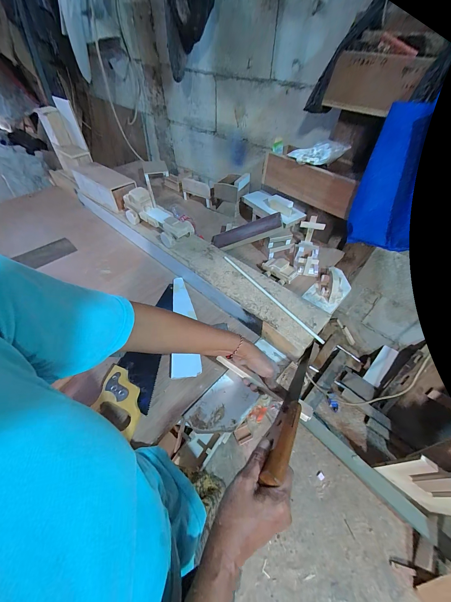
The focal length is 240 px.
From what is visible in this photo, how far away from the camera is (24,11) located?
1.458 m

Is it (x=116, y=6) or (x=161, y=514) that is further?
(x=116, y=6)

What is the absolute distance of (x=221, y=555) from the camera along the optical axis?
21.6 centimetres

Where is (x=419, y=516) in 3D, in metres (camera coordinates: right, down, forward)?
(0.723, 0.802, 0.877)

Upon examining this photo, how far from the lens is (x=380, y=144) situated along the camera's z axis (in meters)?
0.540

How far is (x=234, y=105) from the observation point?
3.126ft

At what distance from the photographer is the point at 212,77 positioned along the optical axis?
977 mm

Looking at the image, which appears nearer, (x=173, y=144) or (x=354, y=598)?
(x=354, y=598)

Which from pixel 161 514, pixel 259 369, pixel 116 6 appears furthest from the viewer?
pixel 116 6

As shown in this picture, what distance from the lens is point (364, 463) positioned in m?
0.995

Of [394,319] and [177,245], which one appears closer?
[177,245]

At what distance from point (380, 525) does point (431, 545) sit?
15.1 cm

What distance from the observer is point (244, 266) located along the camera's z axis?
63.4cm

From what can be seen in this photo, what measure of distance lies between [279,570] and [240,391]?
85.6 centimetres

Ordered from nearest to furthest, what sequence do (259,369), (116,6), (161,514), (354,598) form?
1. (161,514)
2. (259,369)
3. (354,598)
4. (116,6)

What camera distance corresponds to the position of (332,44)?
2.287 ft

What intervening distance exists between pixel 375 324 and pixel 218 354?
40.92 inches

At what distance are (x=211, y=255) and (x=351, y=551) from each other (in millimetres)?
1185

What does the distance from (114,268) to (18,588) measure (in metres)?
0.726

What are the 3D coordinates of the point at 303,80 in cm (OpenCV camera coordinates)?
(26.4, -75.0, 80.1)

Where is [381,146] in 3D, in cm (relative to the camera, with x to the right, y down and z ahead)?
(35.8, -35.4, 54.1)

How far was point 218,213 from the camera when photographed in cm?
95.8

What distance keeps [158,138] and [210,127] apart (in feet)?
1.442
